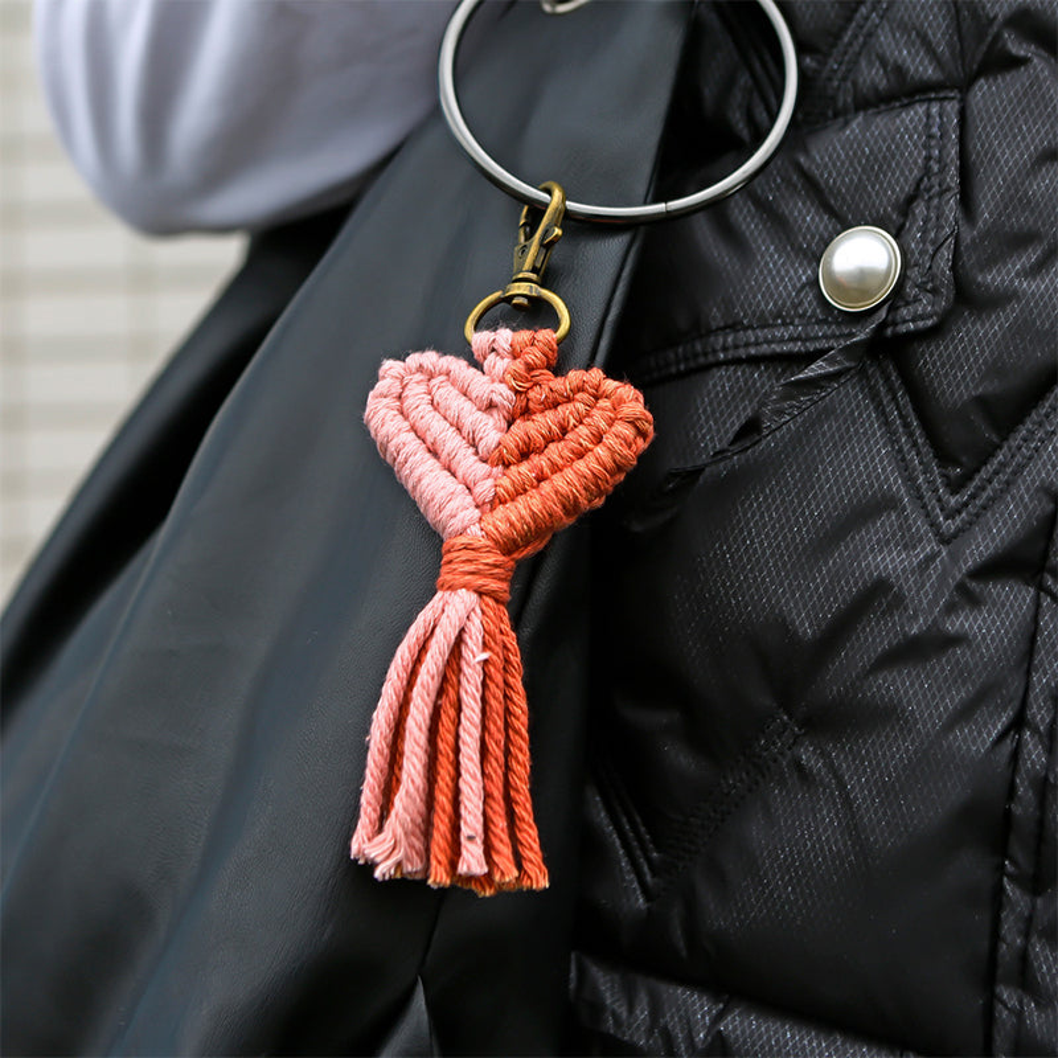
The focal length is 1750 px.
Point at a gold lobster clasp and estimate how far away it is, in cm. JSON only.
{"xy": [530, 265], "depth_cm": 35.0}
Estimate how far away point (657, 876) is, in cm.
36.5
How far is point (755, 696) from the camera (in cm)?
35.2
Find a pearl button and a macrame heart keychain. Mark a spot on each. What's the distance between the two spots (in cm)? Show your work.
Pearl button: pixel (860, 269), depth ≈ 34.7 cm
Macrame heart keychain: pixel (484, 523), depth ≈ 33.0 cm
Offset across the image ≈ 9.0 cm
Depth offset = 34.7 - 33.0 = 1.7 cm
Distance = √(offset across the image² + depth offset²) = √(9.0² + 1.7²) = 9.2 cm
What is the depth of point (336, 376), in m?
0.375
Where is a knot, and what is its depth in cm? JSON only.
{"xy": [475, 568], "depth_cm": 32.8}
